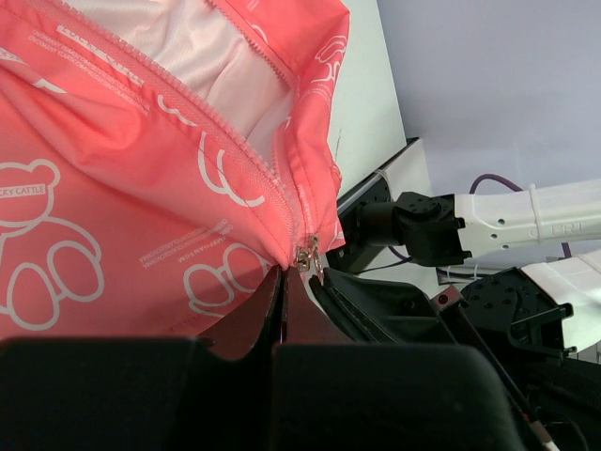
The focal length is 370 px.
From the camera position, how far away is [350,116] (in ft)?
1.772

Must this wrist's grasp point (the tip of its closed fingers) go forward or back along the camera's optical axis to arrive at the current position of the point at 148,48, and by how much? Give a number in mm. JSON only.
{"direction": "forward", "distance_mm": 107}

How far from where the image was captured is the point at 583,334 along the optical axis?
0.280 m

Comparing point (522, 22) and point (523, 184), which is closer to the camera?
point (522, 22)

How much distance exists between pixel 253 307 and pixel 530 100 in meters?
0.668

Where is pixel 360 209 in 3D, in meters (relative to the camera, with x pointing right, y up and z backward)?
(0.087, 0.025, -0.525)

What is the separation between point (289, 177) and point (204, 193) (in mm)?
39

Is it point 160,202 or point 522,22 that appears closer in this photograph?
point 160,202

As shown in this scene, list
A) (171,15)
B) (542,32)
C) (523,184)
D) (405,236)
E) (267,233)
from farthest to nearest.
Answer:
(523,184)
(542,32)
(405,236)
(171,15)
(267,233)

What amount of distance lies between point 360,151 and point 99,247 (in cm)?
45.5

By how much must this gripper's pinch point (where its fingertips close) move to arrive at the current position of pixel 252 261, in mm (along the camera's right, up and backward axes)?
(-14, 3, -6)

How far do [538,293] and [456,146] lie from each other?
474mm

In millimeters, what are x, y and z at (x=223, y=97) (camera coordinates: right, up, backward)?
(-61, 105, -296)

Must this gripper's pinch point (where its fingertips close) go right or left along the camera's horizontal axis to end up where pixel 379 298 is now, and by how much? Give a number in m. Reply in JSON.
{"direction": "right", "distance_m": 0.051}

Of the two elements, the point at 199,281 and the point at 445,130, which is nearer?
the point at 199,281

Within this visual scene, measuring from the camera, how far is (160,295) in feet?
0.533

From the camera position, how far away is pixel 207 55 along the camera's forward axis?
28.0 centimetres

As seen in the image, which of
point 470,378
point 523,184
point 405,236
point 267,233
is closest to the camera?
point 470,378

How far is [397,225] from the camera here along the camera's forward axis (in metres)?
0.481

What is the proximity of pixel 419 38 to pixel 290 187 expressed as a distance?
606 millimetres

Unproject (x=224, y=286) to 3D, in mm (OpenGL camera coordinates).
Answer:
(-32, -25, -158)

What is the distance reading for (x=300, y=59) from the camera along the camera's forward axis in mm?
306

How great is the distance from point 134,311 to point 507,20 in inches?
25.99

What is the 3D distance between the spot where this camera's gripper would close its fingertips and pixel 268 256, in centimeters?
0.9

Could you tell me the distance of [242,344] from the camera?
7.1cm

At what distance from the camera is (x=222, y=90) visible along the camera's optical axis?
295 millimetres

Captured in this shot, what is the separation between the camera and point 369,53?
23.19 inches
